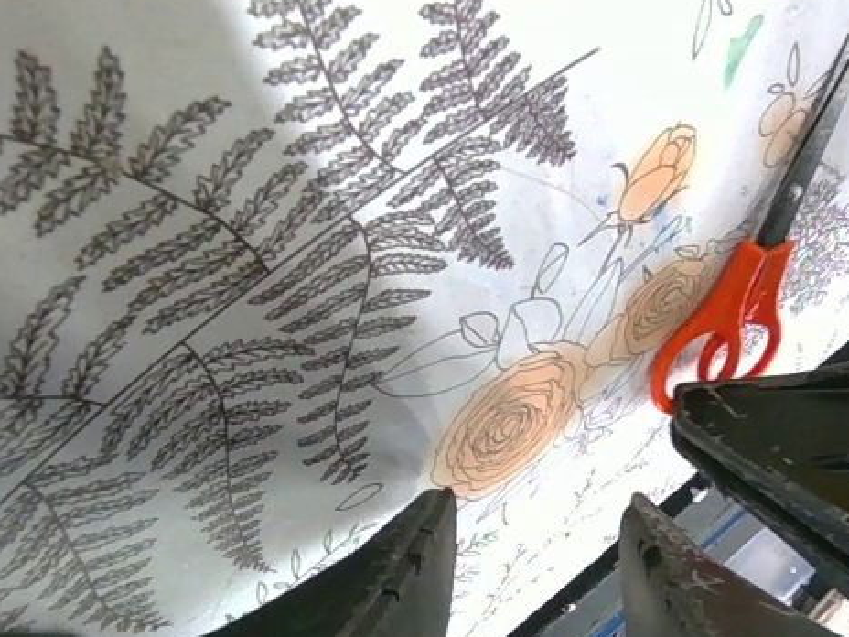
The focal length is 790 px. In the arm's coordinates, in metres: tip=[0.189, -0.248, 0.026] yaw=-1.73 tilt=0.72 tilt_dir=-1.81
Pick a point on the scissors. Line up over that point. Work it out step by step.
Scissors: at (741, 301)
Spot straight below the gripper: (474, 445)
Error right in the image ≈ 0.076 m
Error up in the image ≈ -0.004 m
Image right, in the arm's axes = (cos(yaw), sin(yaw)) = (cos(-1.73), sin(-1.73)) = (-0.159, -0.987)
Image up, in the arm's axes = (-sin(yaw), cos(yaw)) = (0.987, -0.159)
Move = error right × image right + error up × image up = 0.076 × (-0.159, -0.987) + (-0.004) × (0.987, -0.159) = (-0.016, -0.074) m
New position = tip + move = (0.189, -0.248) + (-0.016, -0.074) = (0.173, -0.322) m
Length of the move = √((-0.016)² + (-0.074)²) = 0.076 m
Lined up before the move (within 0.02 m)? 0.076 ≥ 0.02, so no
